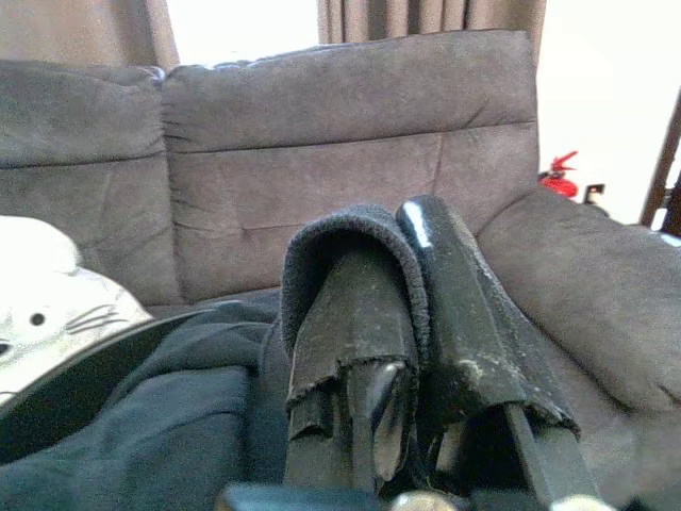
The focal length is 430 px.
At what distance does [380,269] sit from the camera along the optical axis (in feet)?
0.218

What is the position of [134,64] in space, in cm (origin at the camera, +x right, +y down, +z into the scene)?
(-54.7, -47.8, 113.3)

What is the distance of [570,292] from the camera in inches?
29.75

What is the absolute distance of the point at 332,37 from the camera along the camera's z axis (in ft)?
3.693

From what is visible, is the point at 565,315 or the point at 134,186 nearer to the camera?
the point at 565,315

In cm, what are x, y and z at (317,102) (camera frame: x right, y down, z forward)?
(-5.3, -31.2, 94.0)

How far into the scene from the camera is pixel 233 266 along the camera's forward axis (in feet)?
3.032

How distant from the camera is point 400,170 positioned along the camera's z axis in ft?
3.183

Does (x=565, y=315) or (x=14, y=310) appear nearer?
(x=14, y=310)

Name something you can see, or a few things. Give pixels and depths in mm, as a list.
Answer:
- black garment [351, 240]: 71 mm

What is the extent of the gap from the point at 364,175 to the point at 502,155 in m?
0.334

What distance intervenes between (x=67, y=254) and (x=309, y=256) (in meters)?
0.728

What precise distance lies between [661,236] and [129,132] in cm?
107.3

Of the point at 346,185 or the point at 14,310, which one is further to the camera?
the point at 346,185

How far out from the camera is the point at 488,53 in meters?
0.990

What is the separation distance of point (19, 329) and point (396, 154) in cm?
75.5

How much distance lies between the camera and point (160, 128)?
3.043ft

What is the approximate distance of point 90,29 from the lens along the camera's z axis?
1090 millimetres
